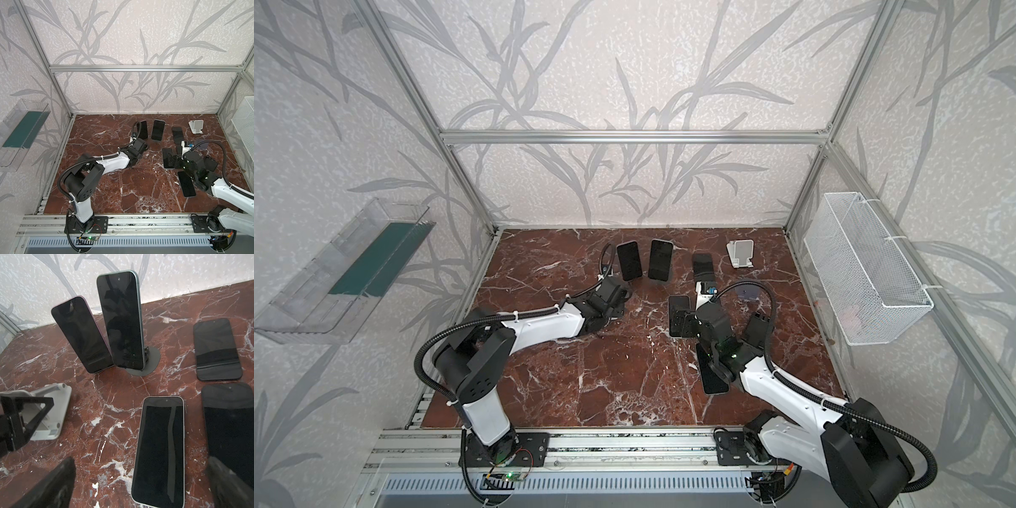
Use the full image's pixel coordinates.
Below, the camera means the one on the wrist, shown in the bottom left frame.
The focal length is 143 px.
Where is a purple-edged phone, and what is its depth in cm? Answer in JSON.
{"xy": [82, 335], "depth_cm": 29.9}
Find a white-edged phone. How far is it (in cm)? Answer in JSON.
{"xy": [160, 447], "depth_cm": 21.5}
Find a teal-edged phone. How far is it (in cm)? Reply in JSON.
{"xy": [121, 319], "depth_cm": 23.7}
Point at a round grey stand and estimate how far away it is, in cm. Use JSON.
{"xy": [150, 359], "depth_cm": 32.4}
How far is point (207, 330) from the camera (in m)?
0.308
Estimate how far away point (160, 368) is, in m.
0.304
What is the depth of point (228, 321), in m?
0.301
